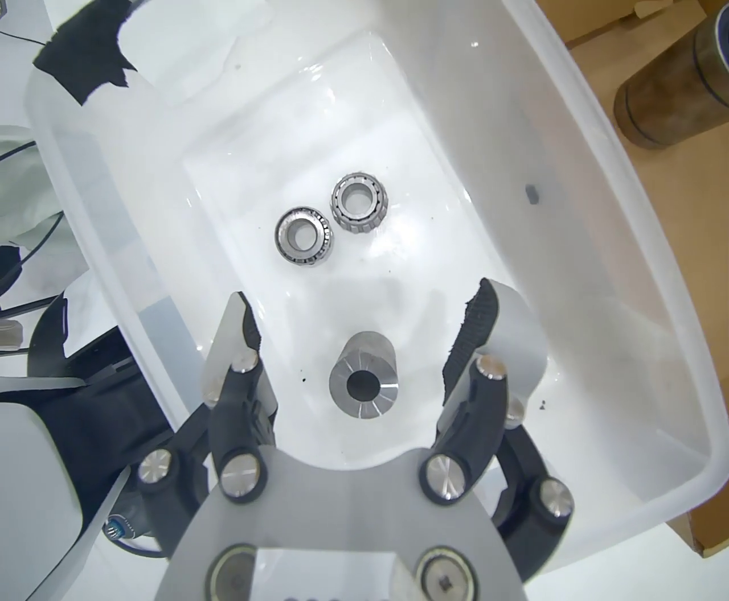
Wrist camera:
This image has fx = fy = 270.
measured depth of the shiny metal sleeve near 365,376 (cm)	14.8
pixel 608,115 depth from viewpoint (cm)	15.7
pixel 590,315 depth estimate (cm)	12.5
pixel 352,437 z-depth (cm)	20.0
